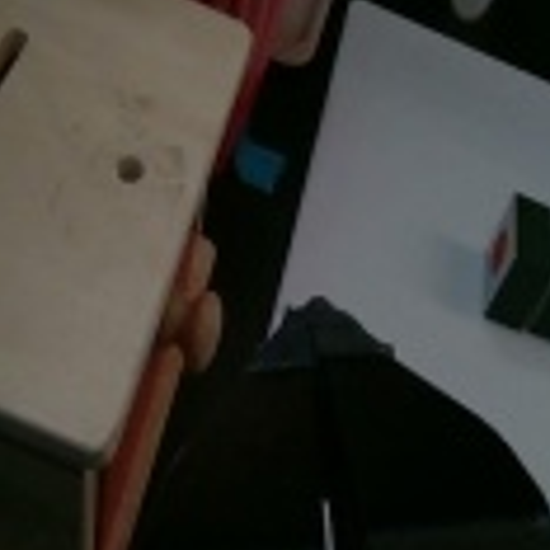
Q: Depth check: which is nearer the camera, the point at <82, 162> or the point at <293, 148>?
A: the point at <82, 162>
Q: Please tell me the depth of the point at <152, 430> as seen from the camera.
A: about 0.284 meters
Q: I want to know how far the point at <124, 35> is from the camera.
A: about 0.242 meters
Q: How far away from the viewer does the point at <406, 275> sit?
A: about 0.365 meters
Q: I need to know: is the point at <463, 176> nearer the camera than the point at <176, 166> is? Answer yes or no.
A: no
Q: In the actual world, the point at <293, 148> is how far from the point at <176, 166>?
A: about 0.188 meters
